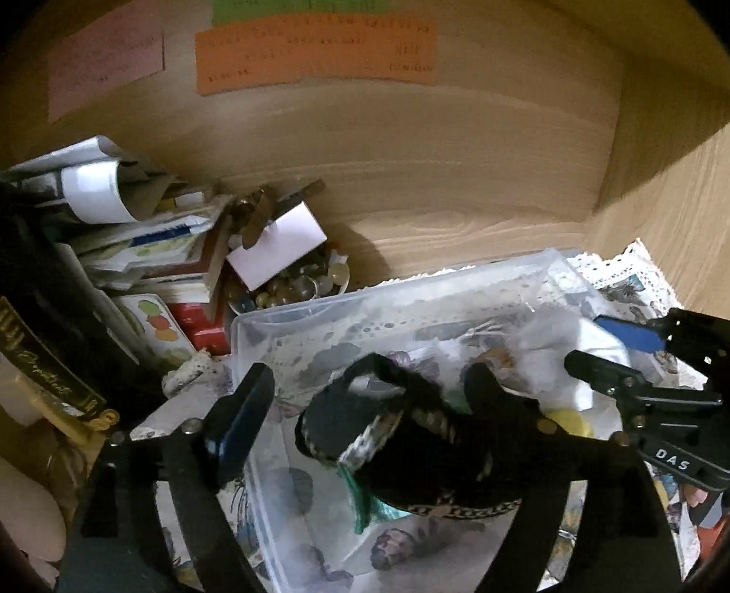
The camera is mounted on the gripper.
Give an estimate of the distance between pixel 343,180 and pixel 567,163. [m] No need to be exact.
0.30 m
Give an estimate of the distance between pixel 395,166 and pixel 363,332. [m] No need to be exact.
0.16 m
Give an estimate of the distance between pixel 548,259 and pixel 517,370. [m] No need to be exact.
0.10 m
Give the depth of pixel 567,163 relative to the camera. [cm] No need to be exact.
29 cm
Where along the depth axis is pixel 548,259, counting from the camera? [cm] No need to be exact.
22 cm
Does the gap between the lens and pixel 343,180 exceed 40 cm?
no
